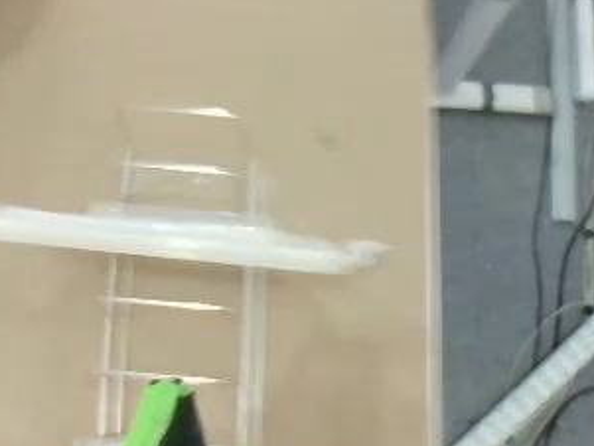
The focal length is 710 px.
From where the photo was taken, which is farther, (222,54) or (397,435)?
(222,54)

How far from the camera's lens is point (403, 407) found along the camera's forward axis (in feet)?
1.495

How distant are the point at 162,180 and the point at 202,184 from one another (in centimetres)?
2.7

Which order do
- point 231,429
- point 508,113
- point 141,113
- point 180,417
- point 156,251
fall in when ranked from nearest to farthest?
point 180,417 → point 156,251 → point 231,429 → point 141,113 → point 508,113

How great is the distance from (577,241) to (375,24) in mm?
1061

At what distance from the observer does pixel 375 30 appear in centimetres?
51.7

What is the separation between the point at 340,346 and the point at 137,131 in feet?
0.663

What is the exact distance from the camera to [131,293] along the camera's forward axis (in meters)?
0.467

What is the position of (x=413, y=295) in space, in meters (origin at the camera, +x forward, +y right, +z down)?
(0.473, 0.077, 0.048)

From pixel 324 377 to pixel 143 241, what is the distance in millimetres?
192

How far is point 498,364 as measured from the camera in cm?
135.2

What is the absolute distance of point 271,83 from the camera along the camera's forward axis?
0.504 m

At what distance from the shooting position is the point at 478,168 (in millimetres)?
1446

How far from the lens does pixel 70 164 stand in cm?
48.5

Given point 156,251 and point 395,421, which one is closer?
point 156,251

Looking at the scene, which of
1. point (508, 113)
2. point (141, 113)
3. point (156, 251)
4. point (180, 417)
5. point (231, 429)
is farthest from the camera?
point (508, 113)

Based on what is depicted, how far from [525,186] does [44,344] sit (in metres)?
1.184

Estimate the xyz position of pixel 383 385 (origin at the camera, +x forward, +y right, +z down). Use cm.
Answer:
(45.8, 5.5, 10.6)

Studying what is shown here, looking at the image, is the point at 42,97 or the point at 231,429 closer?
the point at 231,429

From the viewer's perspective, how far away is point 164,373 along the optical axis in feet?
1.495

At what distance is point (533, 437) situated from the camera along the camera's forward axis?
1.319m

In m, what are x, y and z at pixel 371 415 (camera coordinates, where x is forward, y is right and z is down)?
(0.454, 0.046, 0.125)
